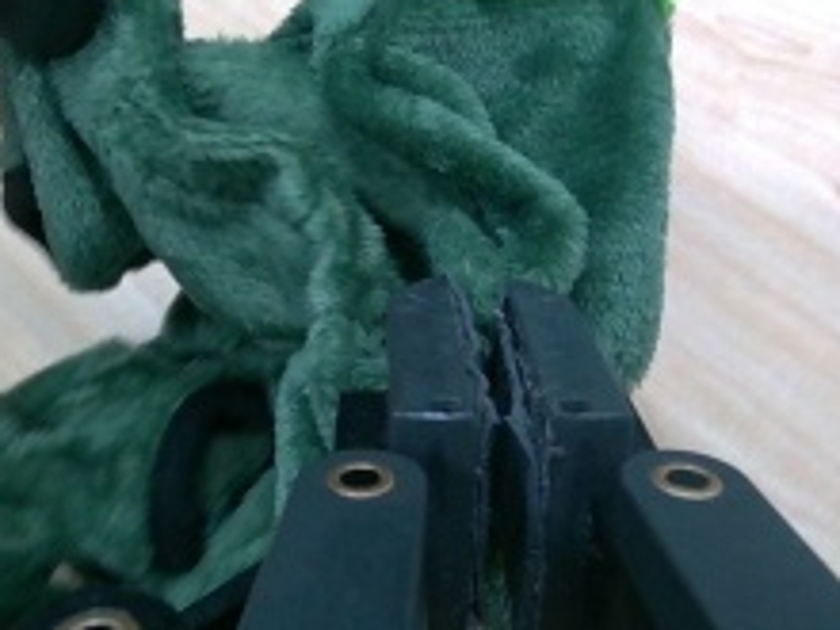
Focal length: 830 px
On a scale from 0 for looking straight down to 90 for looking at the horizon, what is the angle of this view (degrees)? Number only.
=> 36
